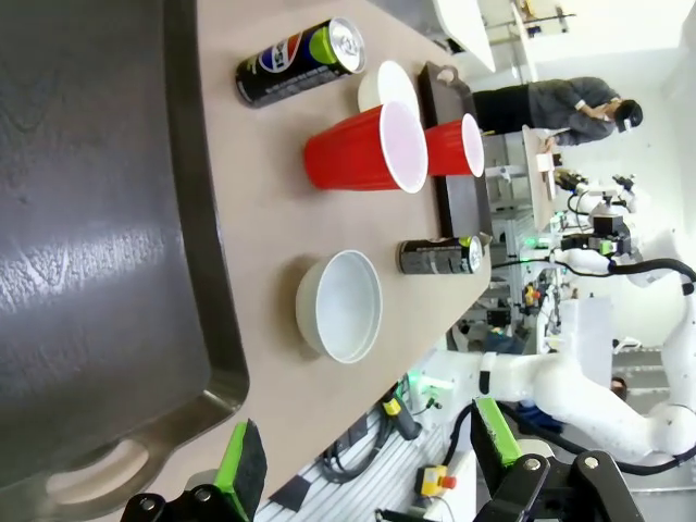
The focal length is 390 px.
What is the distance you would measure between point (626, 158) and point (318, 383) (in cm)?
421.0

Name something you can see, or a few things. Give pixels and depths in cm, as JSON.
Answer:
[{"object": "tray", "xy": [87, 218], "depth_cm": 22.7}]

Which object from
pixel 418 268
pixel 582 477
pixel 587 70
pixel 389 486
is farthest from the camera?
pixel 587 70

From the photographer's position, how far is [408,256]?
57.1 cm

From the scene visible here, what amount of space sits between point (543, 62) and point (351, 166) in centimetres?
408.4

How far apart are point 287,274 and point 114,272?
0.184 meters

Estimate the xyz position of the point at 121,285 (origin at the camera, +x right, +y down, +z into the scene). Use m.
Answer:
(-0.154, 0.011, 0.249)

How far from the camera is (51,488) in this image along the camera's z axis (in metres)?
0.185

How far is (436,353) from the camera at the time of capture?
3.312 feet

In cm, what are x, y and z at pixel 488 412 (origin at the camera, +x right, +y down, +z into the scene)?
(4.9, 4.7, 11.7)

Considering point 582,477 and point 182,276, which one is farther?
point 182,276

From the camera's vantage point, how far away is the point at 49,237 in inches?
8.00

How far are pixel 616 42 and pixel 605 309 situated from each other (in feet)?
9.092

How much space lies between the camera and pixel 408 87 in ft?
1.755

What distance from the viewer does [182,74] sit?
268 mm

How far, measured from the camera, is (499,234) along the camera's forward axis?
229.9 cm

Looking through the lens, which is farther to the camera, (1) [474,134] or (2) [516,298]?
(2) [516,298]

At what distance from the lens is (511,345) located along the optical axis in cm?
250.4
